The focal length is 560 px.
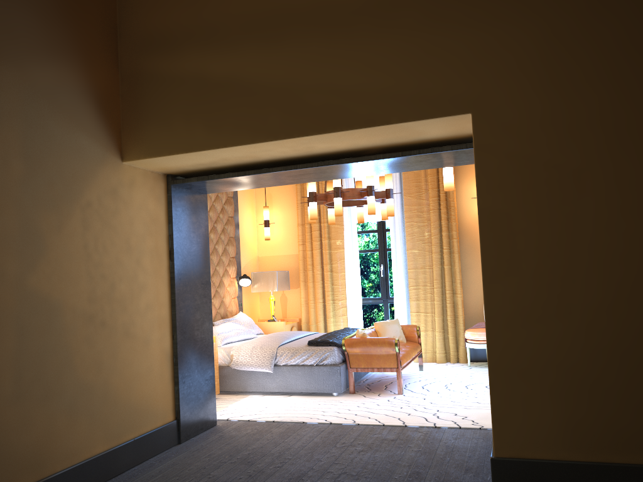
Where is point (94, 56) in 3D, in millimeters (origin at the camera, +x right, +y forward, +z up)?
(-1580, 3875, 1364)

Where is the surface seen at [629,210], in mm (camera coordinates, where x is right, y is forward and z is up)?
(1666, 3011, 228)

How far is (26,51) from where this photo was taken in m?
3.31

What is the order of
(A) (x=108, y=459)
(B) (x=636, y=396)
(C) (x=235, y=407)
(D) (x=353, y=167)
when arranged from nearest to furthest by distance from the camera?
(B) (x=636, y=396) → (A) (x=108, y=459) → (D) (x=353, y=167) → (C) (x=235, y=407)

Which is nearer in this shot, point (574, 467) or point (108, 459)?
point (574, 467)

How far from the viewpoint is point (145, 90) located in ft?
13.3

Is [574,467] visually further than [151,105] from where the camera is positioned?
No

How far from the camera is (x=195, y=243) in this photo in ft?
16.1

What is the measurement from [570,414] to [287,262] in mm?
6097

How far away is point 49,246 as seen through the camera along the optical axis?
3.38 m

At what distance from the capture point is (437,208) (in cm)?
788

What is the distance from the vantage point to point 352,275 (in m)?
8.36

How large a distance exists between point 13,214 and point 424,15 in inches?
106

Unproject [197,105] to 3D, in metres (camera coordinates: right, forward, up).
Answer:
(-0.87, 3.90, 1.03)

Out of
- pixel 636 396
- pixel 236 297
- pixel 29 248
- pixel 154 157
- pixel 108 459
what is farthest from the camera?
pixel 236 297

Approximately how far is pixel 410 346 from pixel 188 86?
430 cm

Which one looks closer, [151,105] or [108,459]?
[108,459]

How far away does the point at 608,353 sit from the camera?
3.02 m

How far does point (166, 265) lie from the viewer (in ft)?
14.9

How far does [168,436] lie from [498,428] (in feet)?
8.35

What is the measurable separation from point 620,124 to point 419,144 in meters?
1.35

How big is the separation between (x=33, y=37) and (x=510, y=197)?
301 centimetres

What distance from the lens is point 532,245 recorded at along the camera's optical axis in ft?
10.4
